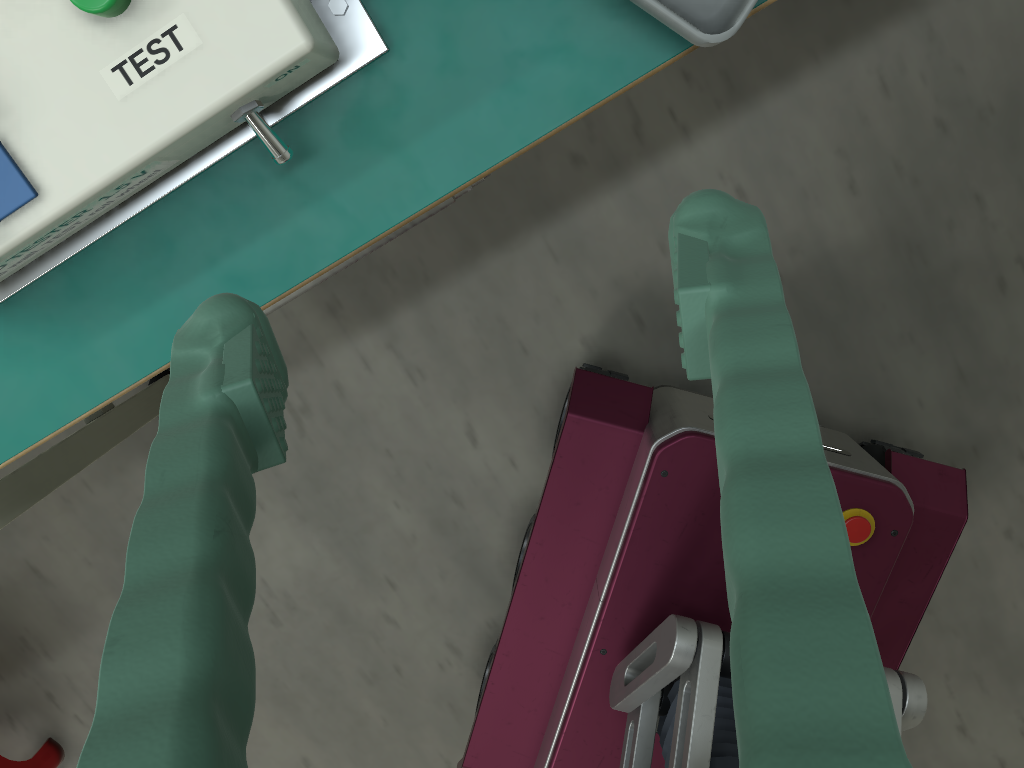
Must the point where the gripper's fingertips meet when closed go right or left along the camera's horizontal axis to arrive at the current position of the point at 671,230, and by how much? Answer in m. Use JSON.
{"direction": "right", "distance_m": 0.040}

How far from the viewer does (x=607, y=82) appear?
34.5 centimetres

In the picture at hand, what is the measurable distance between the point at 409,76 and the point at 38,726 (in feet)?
4.85

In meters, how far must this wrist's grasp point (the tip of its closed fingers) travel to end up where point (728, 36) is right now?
0.21

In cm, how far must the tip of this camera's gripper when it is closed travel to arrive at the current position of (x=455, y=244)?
97.0

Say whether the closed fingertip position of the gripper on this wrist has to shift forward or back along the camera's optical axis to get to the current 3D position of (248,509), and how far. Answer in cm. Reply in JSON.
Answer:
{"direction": "back", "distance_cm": 4.8}

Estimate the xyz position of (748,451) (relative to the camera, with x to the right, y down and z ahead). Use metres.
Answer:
(0.028, 0.008, 0.095)

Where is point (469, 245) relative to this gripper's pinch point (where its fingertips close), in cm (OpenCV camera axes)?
(-5.1, -17.5, 95.1)

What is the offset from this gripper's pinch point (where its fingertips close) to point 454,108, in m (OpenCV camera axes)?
(-0.016, -0.101, 0.178)

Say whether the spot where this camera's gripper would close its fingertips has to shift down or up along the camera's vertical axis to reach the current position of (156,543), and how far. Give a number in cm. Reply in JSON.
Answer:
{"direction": "down", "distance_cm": 3.9}

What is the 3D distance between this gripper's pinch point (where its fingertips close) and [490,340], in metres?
0.99

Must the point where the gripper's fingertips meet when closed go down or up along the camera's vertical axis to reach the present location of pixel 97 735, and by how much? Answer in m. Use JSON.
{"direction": "down", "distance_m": 0.052}

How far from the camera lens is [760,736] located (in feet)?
0.21

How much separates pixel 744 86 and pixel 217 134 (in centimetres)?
87.8

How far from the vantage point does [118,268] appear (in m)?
0.38

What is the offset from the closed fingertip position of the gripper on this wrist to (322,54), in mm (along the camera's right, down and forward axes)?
(-66, -111, 144)

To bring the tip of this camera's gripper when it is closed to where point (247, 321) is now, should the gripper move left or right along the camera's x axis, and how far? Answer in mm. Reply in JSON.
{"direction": "left", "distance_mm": 44}

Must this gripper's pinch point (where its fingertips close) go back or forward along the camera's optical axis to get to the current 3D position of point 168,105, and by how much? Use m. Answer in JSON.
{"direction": "forward", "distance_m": 0.133}

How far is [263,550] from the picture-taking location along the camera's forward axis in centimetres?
127.1

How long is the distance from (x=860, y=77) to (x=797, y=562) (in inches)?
44.67
